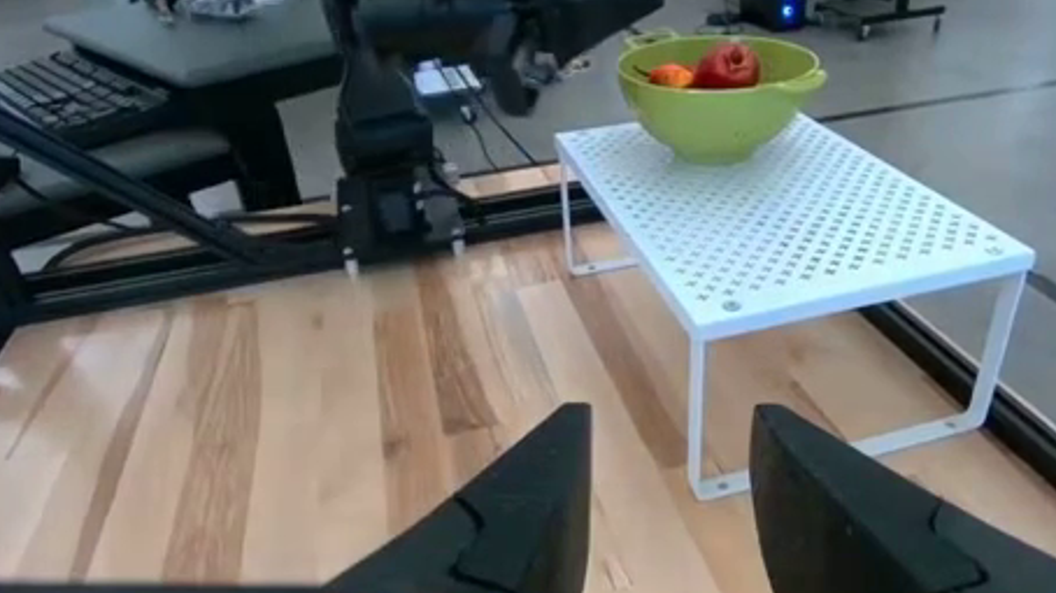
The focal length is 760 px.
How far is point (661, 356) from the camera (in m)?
0.607
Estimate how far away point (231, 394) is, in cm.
58.8
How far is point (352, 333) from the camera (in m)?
0.654
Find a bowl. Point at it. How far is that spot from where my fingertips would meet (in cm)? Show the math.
Where the fingertips would meet: pixel (678, 431), depth ≈ 10.9 cm
Bowl: pixel (710, 124), depth ≈ 53.1 cm
Forward = object depth - fingertip depth = 53.1 - 10.9 = 42.2 cm
Right of the fingertips ≈ 6.4 cm
Down from the fingertips ≈ -14.5 cm
Total distance = √(forward² + right² + down²) = √(42.2² + 6.4² + (-14.5)²) = 45.1 cm
